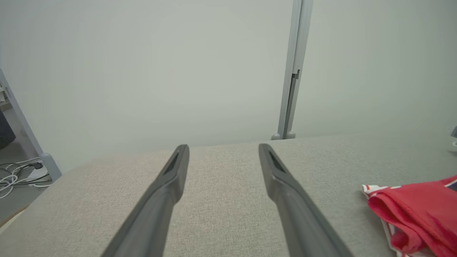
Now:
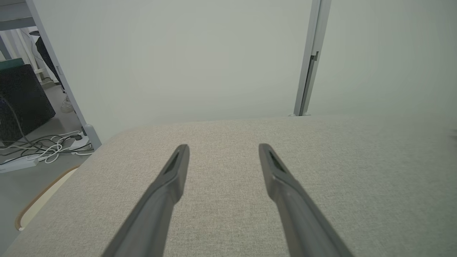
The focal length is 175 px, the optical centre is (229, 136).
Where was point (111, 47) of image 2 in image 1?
[70, 66]
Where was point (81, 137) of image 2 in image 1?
[41, 165]
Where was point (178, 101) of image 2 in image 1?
[151, 125]
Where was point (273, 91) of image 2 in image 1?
[255, 112]
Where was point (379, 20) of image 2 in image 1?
[357, 39]
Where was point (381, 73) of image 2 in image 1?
[361, 91]
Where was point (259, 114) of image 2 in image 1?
[242, 135]
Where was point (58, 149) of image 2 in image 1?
[12, 181]
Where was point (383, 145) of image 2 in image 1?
[383, 176]
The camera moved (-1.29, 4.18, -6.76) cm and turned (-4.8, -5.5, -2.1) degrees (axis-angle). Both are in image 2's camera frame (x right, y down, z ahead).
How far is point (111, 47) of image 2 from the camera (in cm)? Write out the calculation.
Same point in image 1: (70, 66)
Lens distortion: too large to triangulate
Estimated depth ≈ 64.8 cm
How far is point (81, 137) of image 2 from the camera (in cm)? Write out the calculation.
Same point in image 1: (41, 165)
Lens distortion: too large to triangulate
Estimated depth ≈ 116.9 cm
